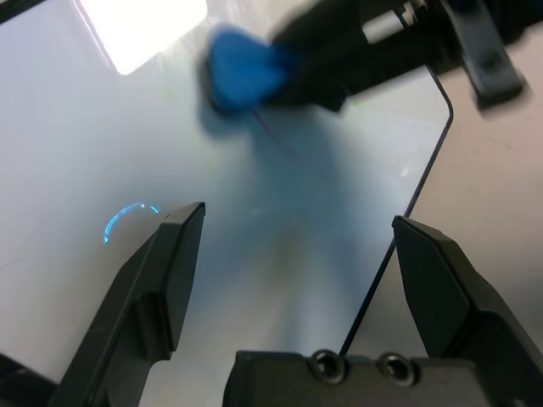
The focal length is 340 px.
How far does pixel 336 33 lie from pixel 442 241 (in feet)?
0.351

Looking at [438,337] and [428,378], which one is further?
[438,337]

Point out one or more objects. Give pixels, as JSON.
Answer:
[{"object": "eraser", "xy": [242, 71]}]

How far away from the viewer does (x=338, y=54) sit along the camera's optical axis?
15.6cm

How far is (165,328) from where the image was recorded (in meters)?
0.084

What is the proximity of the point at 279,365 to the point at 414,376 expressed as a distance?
0.076 feet

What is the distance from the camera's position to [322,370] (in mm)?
57

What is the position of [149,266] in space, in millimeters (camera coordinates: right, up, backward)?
(-30, -15, -83)

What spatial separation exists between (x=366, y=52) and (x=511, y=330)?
127 millimetres

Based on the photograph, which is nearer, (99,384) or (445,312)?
(99,384)

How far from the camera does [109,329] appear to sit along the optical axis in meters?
0.067

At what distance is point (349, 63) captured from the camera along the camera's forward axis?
0.157 metres

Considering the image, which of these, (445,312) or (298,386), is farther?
(445,312)

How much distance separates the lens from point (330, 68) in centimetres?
16.1

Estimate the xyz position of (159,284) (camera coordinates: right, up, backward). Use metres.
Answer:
(-0.026, -0.018, -0.078)

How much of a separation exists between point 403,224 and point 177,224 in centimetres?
7.6

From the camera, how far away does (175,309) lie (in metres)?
0.088

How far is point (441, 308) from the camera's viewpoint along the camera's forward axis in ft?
0.297
